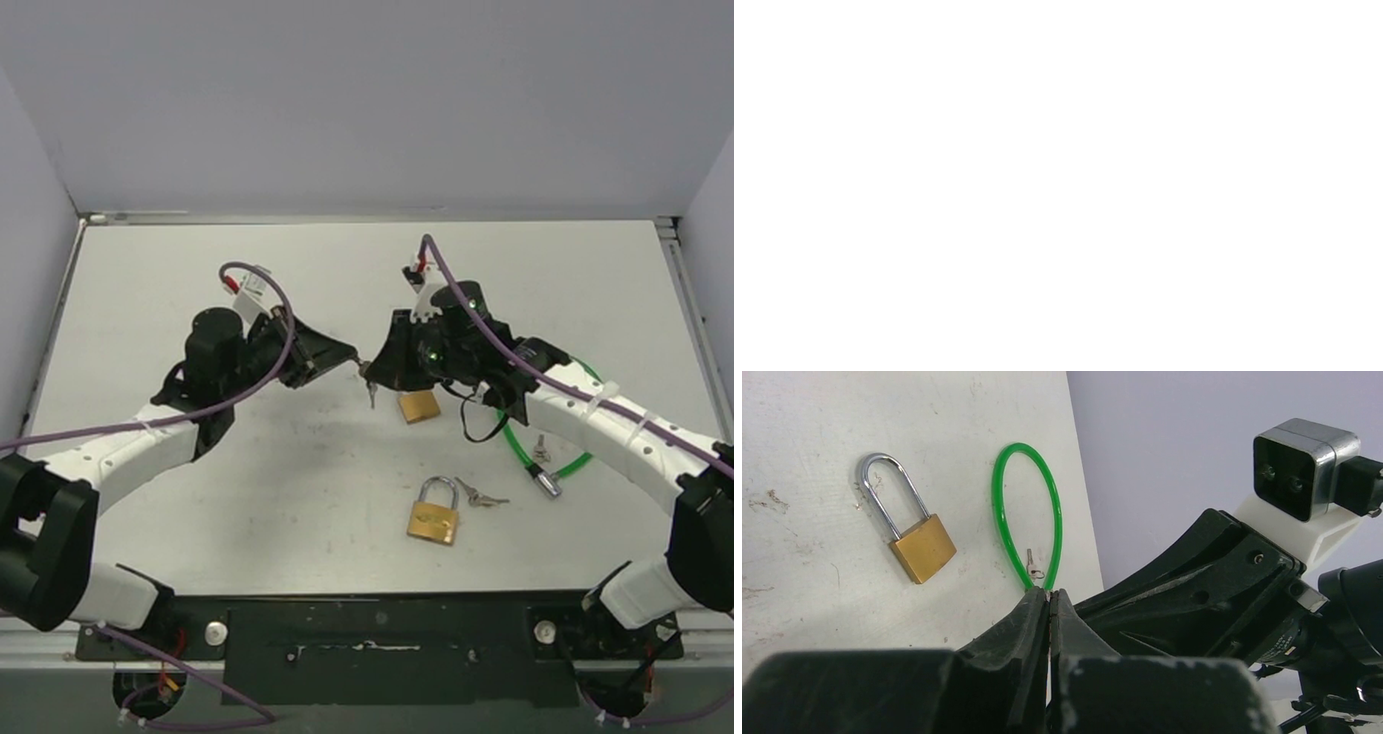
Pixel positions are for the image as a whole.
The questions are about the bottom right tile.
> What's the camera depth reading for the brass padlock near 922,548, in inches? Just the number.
11.8
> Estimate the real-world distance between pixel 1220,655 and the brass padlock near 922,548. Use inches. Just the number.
10.0
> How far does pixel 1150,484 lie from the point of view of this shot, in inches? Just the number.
28.7
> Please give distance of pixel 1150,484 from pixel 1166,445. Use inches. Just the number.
3.5
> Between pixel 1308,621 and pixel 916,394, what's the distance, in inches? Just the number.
15.1
